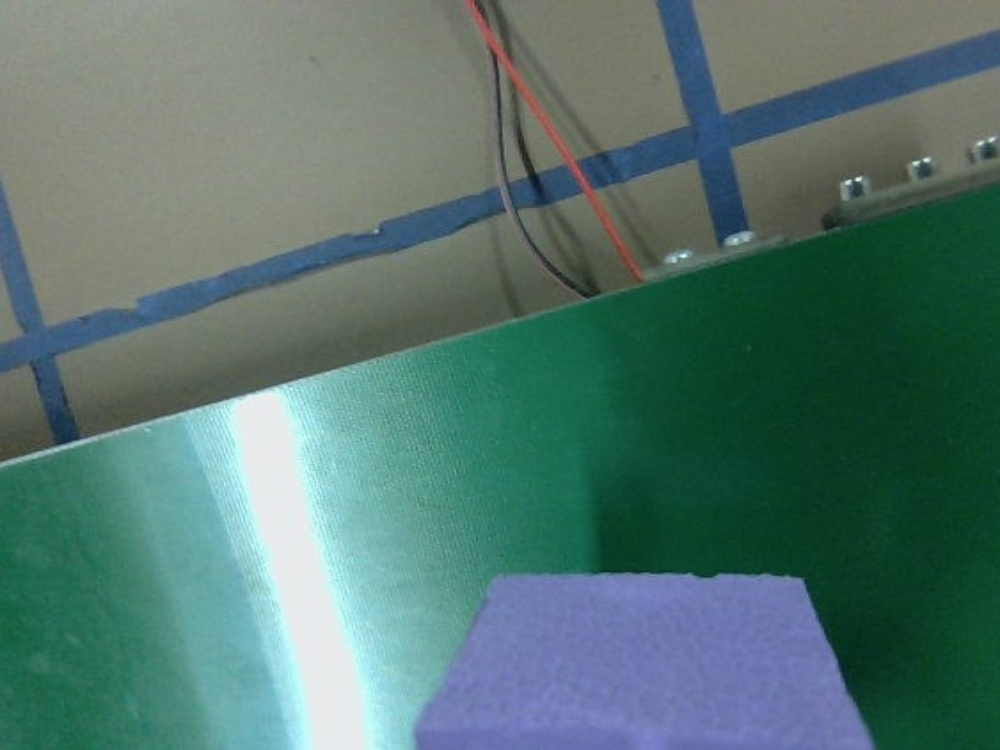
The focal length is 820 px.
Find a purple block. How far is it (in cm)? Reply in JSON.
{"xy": [613, 711], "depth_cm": 12.1}
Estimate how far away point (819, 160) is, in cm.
24.6
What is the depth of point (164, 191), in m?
0.27
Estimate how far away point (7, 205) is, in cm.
27.8
